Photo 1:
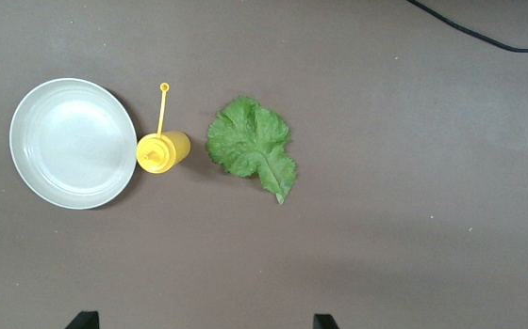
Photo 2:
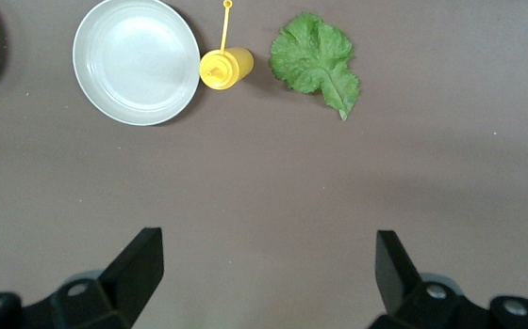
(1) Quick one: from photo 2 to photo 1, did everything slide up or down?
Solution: down
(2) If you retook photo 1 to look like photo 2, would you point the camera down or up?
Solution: down
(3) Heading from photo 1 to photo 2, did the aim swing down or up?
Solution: down
